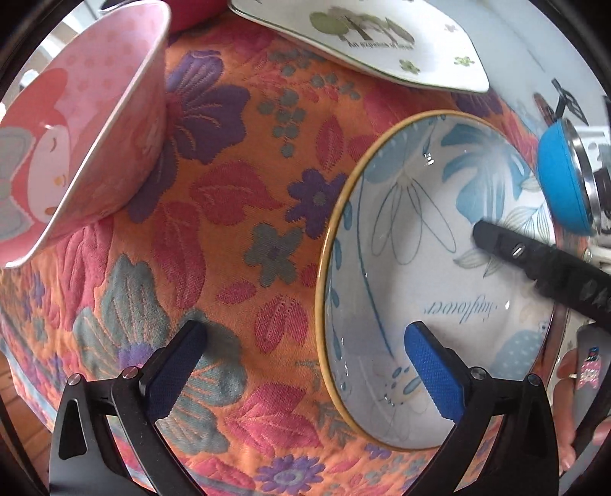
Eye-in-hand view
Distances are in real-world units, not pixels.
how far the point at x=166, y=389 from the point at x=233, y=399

7.1 cm

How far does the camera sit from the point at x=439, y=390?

6.7 cm

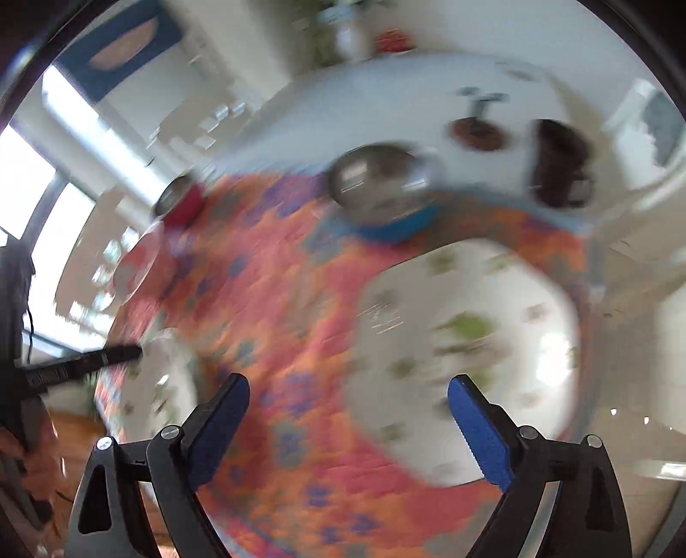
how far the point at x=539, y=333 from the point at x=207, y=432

23.7 cm

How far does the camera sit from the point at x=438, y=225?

26.4 cm

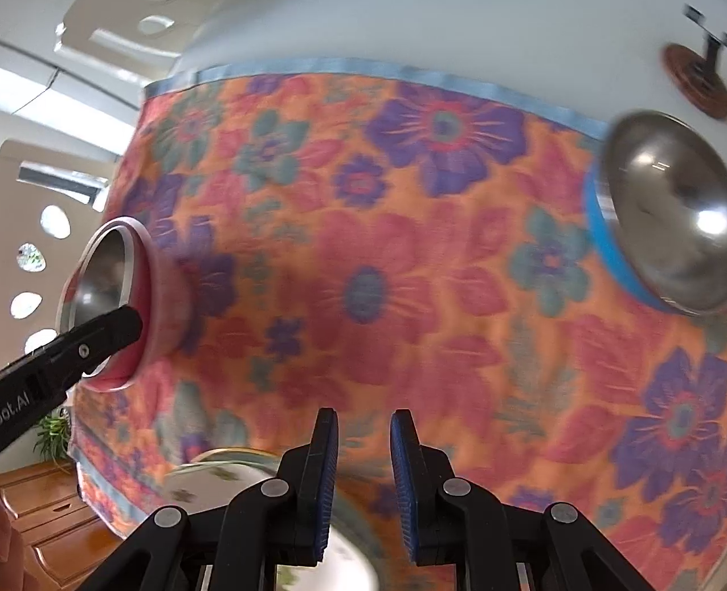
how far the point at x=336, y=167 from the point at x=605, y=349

22.4 cm

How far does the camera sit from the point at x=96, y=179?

38.1 cm

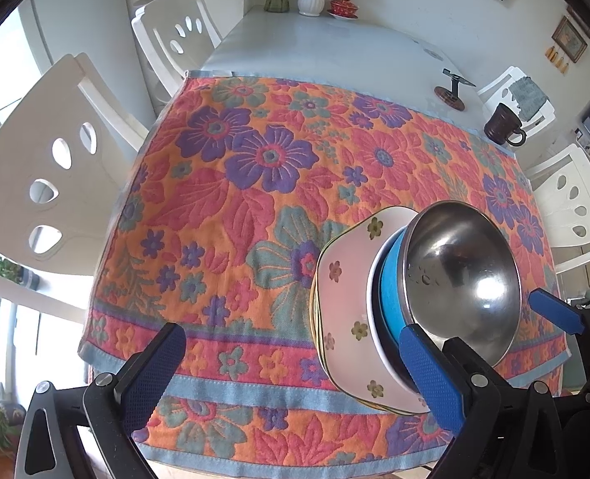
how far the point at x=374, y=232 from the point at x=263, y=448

23.6 cm

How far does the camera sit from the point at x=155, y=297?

22.1 cm

